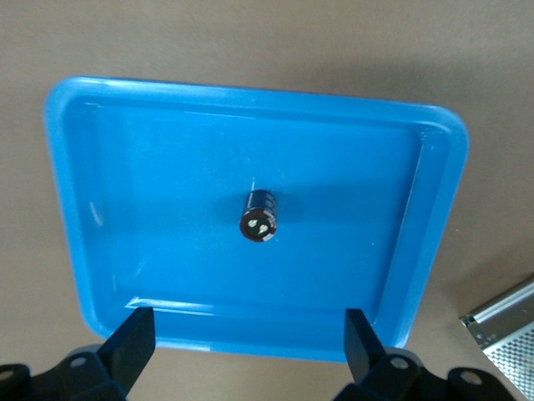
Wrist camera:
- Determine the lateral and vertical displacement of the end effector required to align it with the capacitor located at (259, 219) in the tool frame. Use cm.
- It's 0.2 cm to the right and 4.2 cm up.
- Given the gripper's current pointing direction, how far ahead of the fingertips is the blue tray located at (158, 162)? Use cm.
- About 13.4 cm along the axis.
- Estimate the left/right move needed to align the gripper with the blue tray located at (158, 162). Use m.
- I'd say 0.089 m to the left.
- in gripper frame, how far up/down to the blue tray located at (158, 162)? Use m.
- The gripper should go 0.088 m up.
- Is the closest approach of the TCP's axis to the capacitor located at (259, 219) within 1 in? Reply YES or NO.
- NO
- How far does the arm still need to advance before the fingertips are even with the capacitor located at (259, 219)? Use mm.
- Close to 97 mm.
